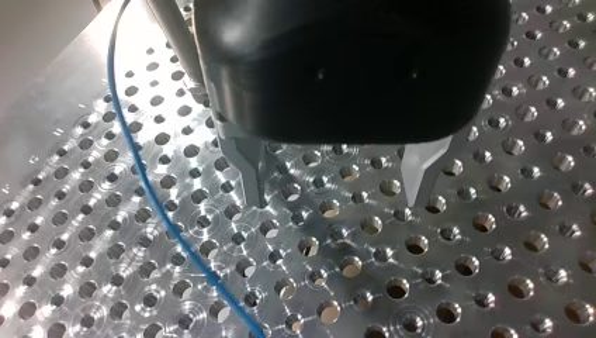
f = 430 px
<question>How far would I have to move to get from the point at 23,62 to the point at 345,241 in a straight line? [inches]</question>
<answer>9.8 inches.</answer>
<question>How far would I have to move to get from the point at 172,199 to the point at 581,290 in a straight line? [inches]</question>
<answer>6.9 inches.</answer>
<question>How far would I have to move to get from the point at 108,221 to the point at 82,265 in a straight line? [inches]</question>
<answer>0.9 inches.</answer>
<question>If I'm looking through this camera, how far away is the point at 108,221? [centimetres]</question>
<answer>20.8 centimetres.</answer>
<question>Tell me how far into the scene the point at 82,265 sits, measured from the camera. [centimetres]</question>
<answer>19.9 centimetres.</answer>
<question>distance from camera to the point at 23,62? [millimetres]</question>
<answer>283 millimetres.</answer>
